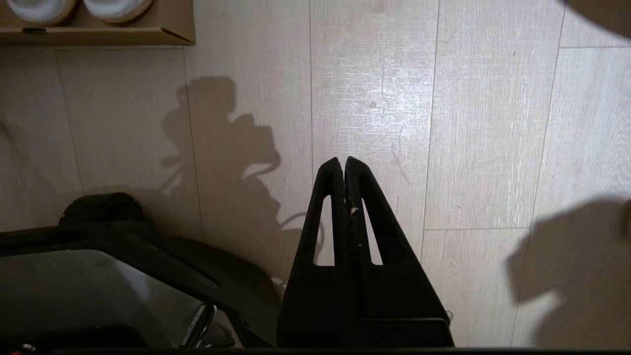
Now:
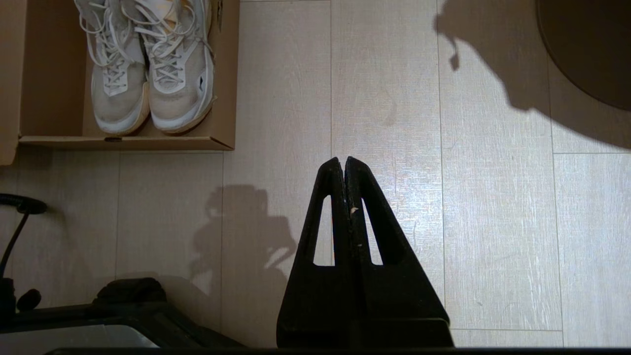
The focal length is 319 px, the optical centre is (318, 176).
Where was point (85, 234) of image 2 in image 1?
[36, 148]
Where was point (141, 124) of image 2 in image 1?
[71, 10]
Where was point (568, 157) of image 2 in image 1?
[574, 52]
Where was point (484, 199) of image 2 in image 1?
[476, 101]
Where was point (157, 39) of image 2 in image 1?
out of view
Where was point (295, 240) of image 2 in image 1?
[273, 149]
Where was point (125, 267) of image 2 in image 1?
[92, 182]
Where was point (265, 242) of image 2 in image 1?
[241, 151]
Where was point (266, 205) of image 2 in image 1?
[240, 112]
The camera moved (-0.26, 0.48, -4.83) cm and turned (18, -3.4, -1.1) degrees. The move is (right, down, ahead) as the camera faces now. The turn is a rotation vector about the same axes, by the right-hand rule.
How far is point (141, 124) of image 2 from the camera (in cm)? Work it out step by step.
Same point in image 1: (71, 10)
Lens distortion: small
Corrected for the turn = (71, 10) rotated by (-18, 3.4, 1.1) degrees = (124, 123)
Parallax in x = 124 - 141 = -17 px
Pixels from centre = 124 - 318 = -194 px
Depth = (focal length * move right - pixels from centre * move ahead) / parallax = (319 * (-0.26) - (-194) * (-4.83)) / (-17) = (-82.94 - 937.02) / (-17) = -1019.96 / (-17) = 60.0 cm
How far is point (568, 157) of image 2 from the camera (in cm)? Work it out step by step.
Same point in image 1: (574, 52)
Lens distortion: small
Corrected for the turn = (574, 52) rotated by (-18, 3.4, 1.1) degrees = (589, 160)
Parallax in x = 589 - 568 = 21 px
Pixels from centre = 589 - 318 = 271 px
Depth = (focal length * move right - pixels from centre * move ahead) / parallax = (319 * (-0.26) - 271 * (-4.83)) / 21 = (-82.94 - (-1308.93)) / 21 = 1225.99 / 21 = 58.4 cm
